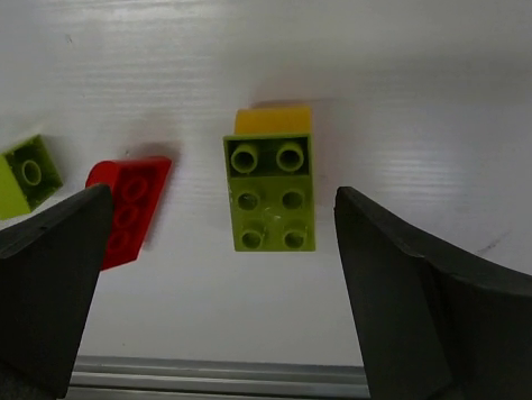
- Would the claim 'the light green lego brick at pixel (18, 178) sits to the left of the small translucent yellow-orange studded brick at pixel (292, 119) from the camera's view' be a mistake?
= no
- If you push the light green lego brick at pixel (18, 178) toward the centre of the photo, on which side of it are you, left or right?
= left
